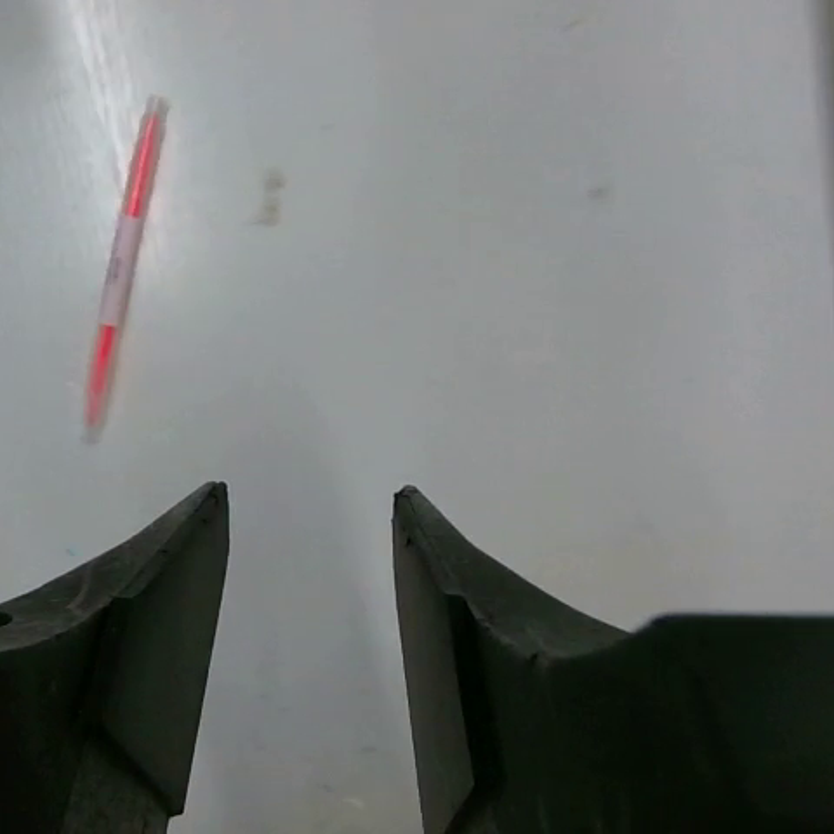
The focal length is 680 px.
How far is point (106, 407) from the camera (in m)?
0.31
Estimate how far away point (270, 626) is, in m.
0.34
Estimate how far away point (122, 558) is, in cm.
10.0
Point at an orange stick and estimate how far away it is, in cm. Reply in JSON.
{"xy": [122, 261], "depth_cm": 30.4}
